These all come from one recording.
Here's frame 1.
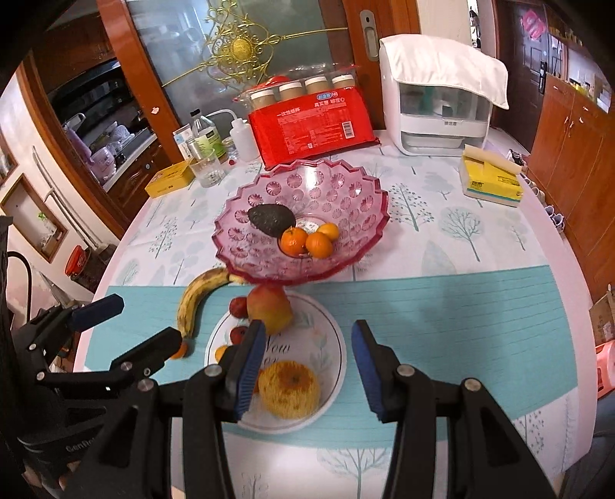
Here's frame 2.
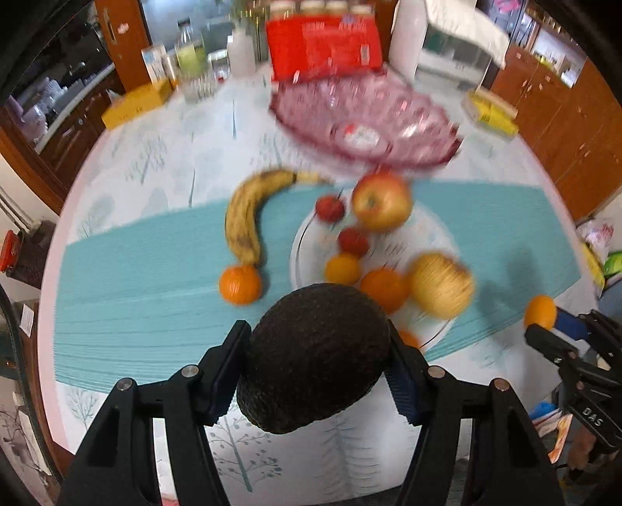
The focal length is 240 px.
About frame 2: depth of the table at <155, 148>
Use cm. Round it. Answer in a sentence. The depth is 33 centimetres.
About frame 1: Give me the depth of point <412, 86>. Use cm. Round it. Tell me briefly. Somewhere near 34 centimetres.
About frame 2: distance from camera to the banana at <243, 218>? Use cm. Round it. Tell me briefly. Estimated at 24 centimetres.
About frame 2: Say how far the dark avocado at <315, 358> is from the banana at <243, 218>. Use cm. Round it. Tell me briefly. Around 19 centimetres, point to point.
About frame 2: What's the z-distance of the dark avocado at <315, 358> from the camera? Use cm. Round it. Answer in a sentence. It's about 8 centimetres away.
